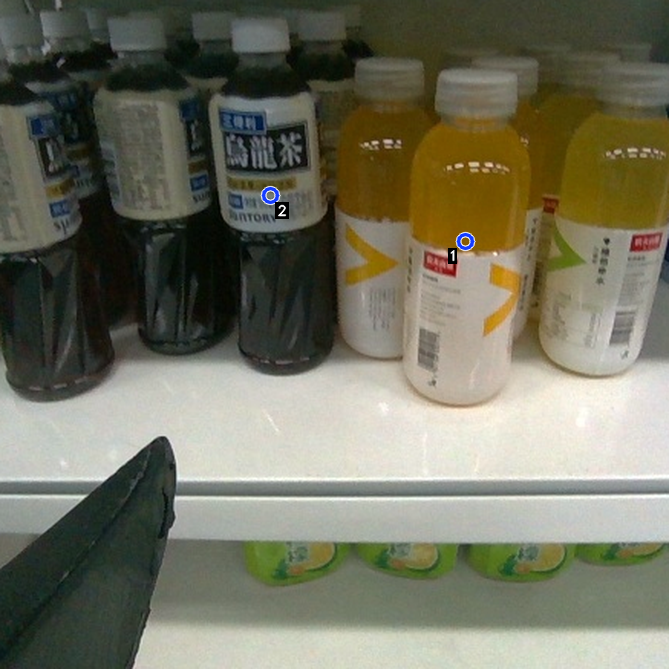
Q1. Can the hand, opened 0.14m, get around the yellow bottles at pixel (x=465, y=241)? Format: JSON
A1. {"value": true}

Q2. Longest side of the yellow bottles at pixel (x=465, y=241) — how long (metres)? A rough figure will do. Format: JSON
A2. {"value_m": 0.19}

